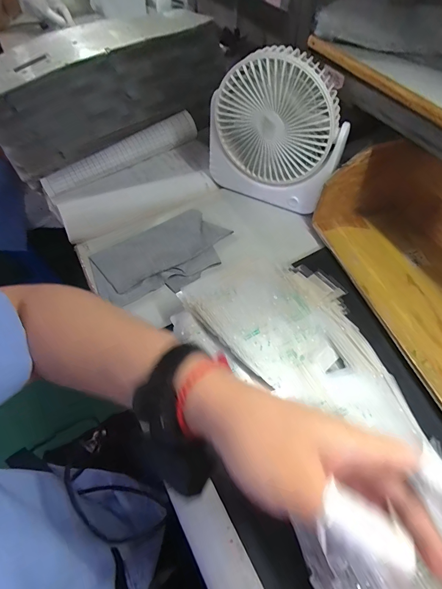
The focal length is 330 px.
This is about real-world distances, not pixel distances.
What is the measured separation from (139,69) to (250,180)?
0.265 meters

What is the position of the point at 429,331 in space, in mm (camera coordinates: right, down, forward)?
(249, 45, 396)

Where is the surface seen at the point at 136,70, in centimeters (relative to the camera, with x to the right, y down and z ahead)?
(-13.9, -37.0, 54.8)

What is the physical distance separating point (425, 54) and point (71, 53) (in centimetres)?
50.9

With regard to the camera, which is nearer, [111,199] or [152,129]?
[111,199]

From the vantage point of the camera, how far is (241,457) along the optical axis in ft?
0.608

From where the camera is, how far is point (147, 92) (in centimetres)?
59.6

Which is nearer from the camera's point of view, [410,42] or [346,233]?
[410,42]

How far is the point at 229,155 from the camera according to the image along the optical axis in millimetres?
516

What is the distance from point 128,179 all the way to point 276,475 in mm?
564

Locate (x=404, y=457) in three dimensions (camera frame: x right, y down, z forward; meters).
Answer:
(0.103, 0.092, 0.187)

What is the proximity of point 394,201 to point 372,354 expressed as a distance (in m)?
0.275

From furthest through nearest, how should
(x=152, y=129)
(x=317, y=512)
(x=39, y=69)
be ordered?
(x=152, y=129) → (x=39, y=69) → (x=317, y=512)

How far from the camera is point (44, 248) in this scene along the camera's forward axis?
1124 millimetres

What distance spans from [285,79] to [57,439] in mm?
669

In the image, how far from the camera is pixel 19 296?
0.977ft

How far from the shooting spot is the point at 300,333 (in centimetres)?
35.3

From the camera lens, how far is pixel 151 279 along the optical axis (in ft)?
1.494

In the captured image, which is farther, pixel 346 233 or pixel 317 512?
pixel 346 233

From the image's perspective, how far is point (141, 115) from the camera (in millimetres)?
623

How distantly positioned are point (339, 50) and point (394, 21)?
0.059m

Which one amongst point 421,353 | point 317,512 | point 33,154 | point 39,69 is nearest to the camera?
point 317,512

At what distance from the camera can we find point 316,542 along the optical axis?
274 millimetres
